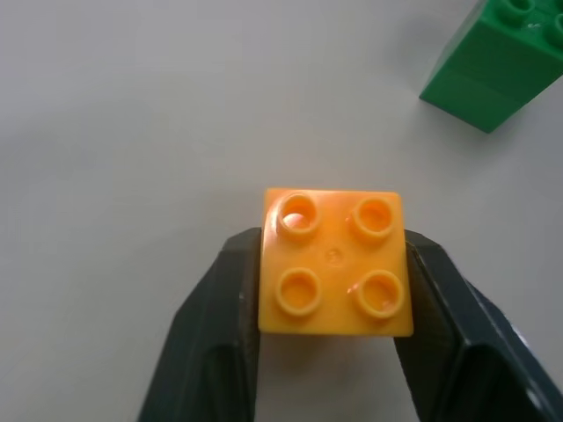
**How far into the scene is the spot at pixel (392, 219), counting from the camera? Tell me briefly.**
About 8.0 cm.

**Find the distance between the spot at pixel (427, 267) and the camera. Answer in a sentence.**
It's 7.2 cm away.

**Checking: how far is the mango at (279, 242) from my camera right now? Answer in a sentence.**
This photo doesn't show any mango.

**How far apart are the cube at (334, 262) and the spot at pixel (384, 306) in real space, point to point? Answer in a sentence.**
The distance is about 1.4 cm.

